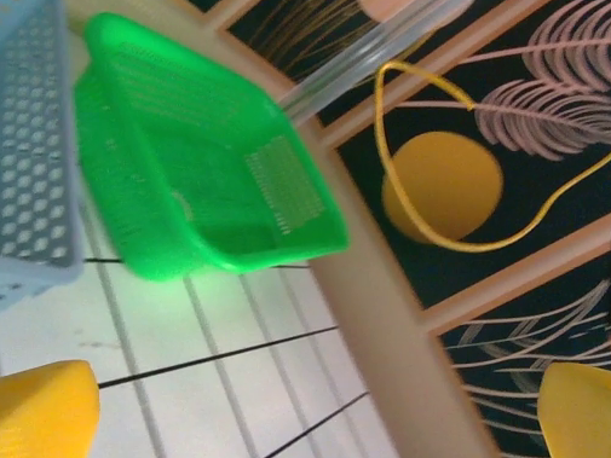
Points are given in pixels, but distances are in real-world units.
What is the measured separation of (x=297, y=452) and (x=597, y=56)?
25.50 inches

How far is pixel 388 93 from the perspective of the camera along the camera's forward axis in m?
0.791

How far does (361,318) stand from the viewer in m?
0.771

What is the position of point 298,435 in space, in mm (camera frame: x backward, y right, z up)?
(-498, -7, -212)

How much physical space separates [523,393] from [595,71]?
1.508 ft

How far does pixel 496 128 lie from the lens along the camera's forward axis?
70.9 cm

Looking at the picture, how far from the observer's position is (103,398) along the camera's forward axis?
1.095 feet

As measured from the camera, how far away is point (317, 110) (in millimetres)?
836

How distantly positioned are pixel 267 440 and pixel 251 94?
43.3 cm

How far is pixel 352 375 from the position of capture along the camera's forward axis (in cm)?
67.6

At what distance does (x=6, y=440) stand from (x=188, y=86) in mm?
534

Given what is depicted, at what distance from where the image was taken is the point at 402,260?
0.756m

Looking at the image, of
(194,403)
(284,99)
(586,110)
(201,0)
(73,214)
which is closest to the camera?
(73,214)

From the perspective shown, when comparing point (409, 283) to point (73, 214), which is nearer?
point (73, 214)

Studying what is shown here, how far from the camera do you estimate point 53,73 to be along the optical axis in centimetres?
34.8

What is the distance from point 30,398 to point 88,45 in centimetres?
36.9

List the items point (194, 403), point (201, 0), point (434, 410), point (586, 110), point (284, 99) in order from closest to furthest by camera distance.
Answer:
point (194, 403) → point (201, 0) → point (586, 110) → point (434, 410) → point (284, 99)

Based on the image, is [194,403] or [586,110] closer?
[194,403]

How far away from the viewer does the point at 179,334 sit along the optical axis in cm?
43.0

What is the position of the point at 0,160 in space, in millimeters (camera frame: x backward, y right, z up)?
(-346, -222, 50)

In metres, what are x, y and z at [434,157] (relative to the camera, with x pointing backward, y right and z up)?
(-0.748, 0.204, 0.113)

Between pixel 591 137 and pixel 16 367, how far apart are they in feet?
2.319

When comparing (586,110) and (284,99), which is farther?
(284,99)
